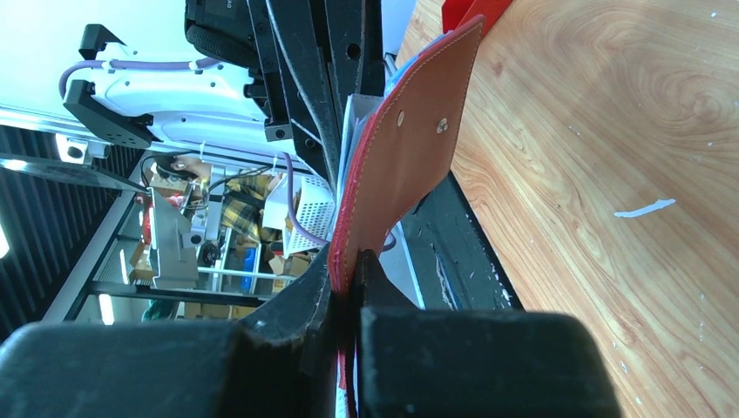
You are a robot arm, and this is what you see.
1. In which direction and by how much should the end effector translate sideways to align with the thin red leather at pixel (430, 96)? I need it in metres. Number only. Positive means right.
0.030
2. Work out how far the thin red leather at pixel (430, 96) is from the camera's viewpoint. I need it in metres. Number only.
0.143
